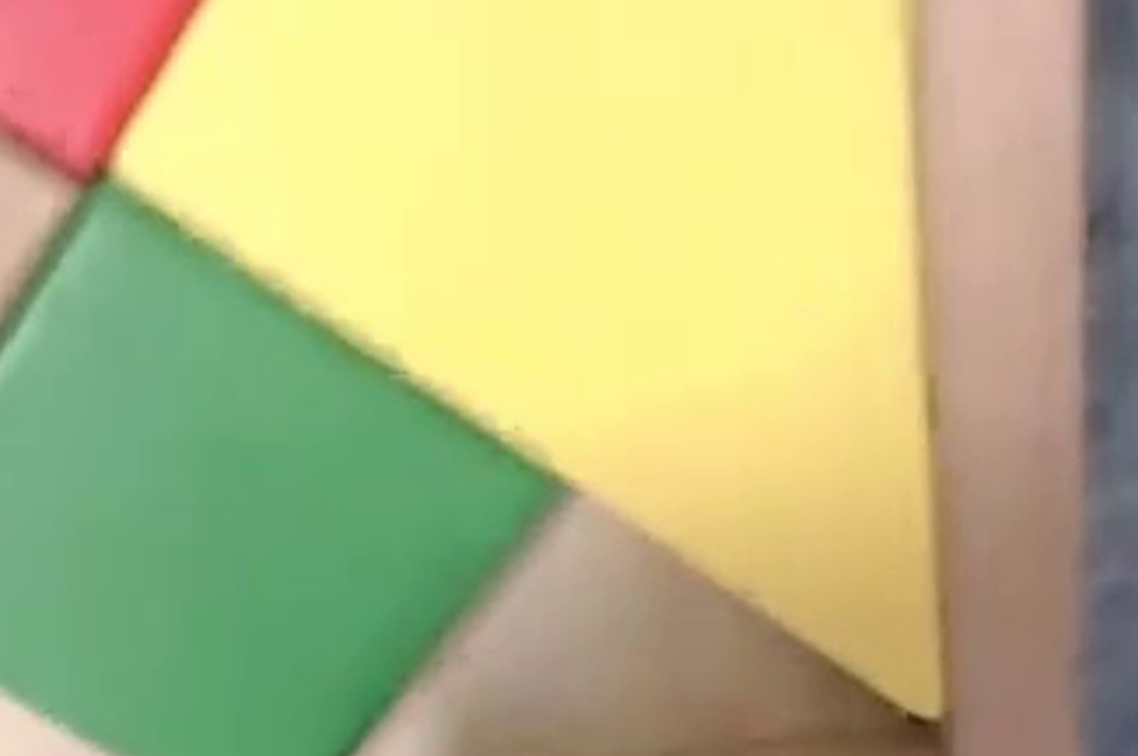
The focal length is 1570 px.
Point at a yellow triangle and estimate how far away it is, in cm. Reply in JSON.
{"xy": [533, 89], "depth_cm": 10.2}
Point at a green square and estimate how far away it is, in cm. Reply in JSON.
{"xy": [201, 530], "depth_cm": 11.3}
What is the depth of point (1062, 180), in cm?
10.5
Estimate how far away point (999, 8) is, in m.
0.101
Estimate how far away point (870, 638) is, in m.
0.117
